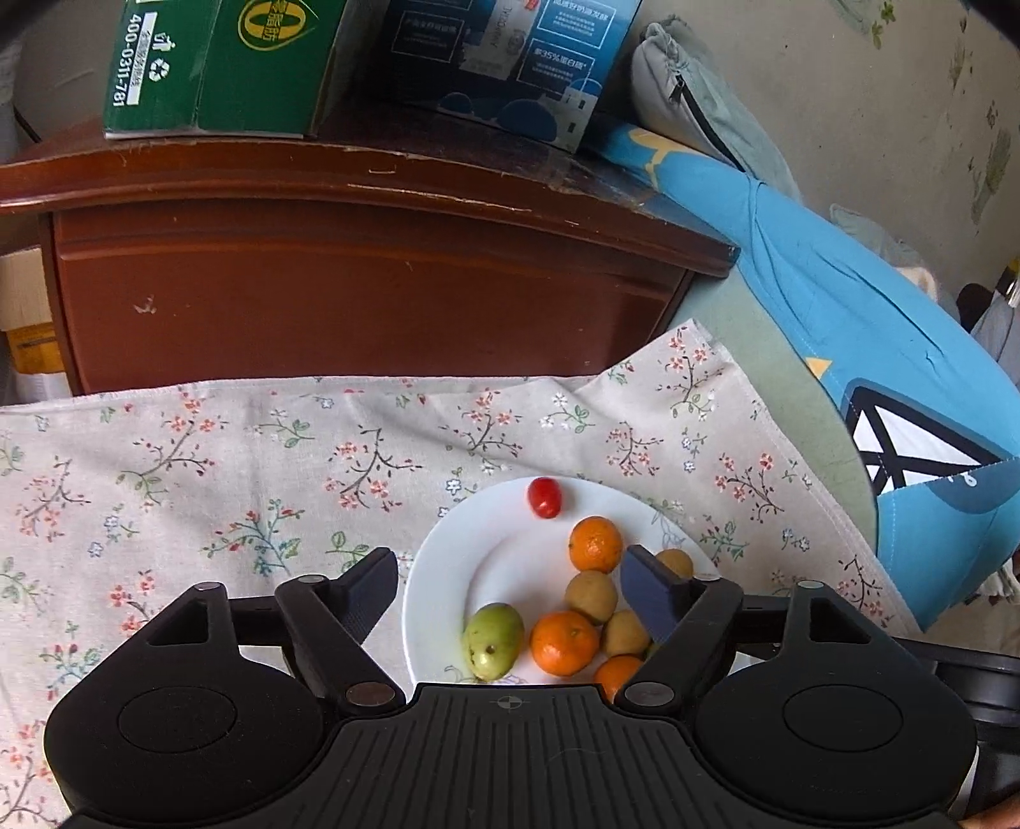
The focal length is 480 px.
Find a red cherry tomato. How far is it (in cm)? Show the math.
Location: (543, 490)
Edge pixels: (544, 477), (544, 518)
Size in the image = 518 − 477 = 41 px
Physical size ≈ 2.6 cm
Depth = focal length × physical size ÷ size in the image = 480 × 2.6 ÷ 41 = 30.4 cm
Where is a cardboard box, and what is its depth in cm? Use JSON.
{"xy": [526, 67], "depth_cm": 35.9}
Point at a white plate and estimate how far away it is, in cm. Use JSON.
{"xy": [490, 551], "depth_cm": 25.8}
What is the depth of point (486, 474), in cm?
29.4
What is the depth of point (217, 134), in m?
0.15
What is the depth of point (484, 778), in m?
0.05
